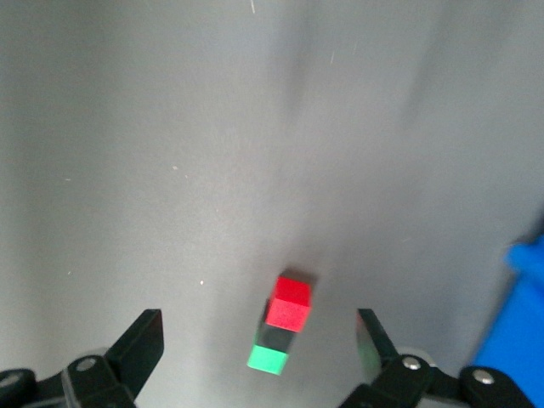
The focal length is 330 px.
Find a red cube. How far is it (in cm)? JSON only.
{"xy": [290, 306], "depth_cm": 30.5}
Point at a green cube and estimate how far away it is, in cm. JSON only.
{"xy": [269, 360], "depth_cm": 34.2}
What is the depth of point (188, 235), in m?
0.325
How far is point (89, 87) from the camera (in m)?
0.273
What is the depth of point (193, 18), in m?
0.248
